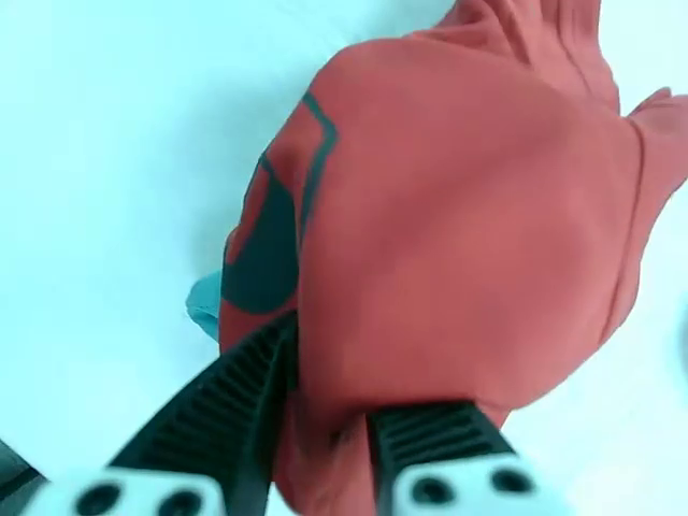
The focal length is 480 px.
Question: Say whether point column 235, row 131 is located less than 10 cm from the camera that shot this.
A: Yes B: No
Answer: B

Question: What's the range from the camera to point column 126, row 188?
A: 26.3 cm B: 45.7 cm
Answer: A

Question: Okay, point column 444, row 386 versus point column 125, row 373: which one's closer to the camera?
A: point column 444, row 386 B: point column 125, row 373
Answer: A

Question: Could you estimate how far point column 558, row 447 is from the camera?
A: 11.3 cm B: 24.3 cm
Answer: B

